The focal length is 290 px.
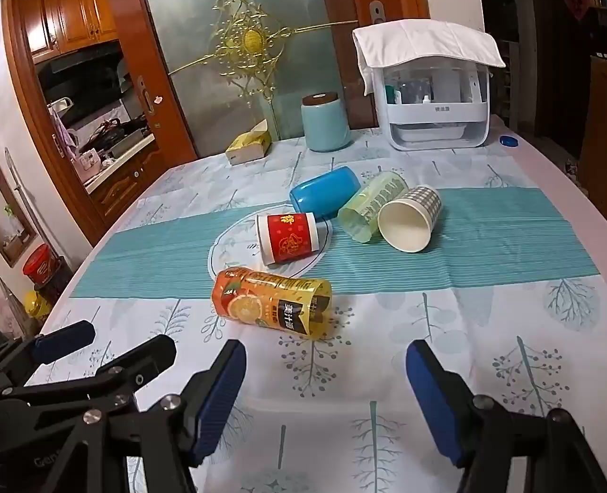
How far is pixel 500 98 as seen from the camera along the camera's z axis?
2101 millimetres

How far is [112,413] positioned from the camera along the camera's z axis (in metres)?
0.072

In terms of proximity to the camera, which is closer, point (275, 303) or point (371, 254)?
point (275, 303)

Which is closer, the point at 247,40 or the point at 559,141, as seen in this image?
the point at 247,40

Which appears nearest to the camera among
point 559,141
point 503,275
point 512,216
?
point 503,275

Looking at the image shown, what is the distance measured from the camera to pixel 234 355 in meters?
0.105

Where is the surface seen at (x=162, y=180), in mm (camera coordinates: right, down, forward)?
(-468, -224, 862)

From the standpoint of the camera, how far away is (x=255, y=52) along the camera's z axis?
68.1cm

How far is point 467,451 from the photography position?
55mm

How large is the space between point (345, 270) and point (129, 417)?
0.313 meters

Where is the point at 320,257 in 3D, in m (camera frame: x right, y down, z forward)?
(0.023, 0.015, 0.394)

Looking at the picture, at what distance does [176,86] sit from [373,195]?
78.2 centimetres

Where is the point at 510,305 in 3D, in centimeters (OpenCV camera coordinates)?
(22.9, 6.2, 25.8)

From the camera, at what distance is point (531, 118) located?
2.124 m

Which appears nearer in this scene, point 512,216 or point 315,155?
point 512,216

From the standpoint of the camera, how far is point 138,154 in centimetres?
161.4

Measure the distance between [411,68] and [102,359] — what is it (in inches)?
29.38

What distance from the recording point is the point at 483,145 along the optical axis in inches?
22.18

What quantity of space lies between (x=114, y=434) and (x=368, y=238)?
35.3 cm

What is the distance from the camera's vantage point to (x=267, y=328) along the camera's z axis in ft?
1.054

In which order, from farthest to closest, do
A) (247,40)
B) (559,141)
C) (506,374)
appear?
(559,141) → (247,40) → (506,374)

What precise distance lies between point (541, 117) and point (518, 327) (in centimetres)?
321.7

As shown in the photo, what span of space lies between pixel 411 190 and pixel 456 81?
13.97 inches
